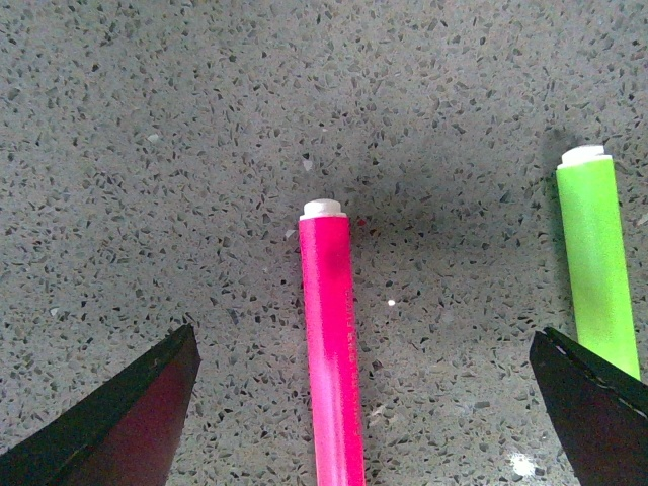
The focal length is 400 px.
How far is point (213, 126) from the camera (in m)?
0.134
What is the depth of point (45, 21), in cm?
13.7
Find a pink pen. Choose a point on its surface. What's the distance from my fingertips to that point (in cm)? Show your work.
Where the fingertips would meet: at (356, 338), depth ≈ 10.0 cm
Pink pen: at (325, 240), depth ≈ 12.0 cm
Ahead = object depth - fingertip depth = 12.0 - 10.0 = 2.0 cm
Right of the fingertips ≈ -0.8 cm
Down from the fingertips ≈ -2.5 cm
Straight-line distance = √(ahead² + right² + down²) = √(2.0² + (-0.8)² + (-2.5)²) = 3.3 cm
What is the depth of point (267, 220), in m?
0.133
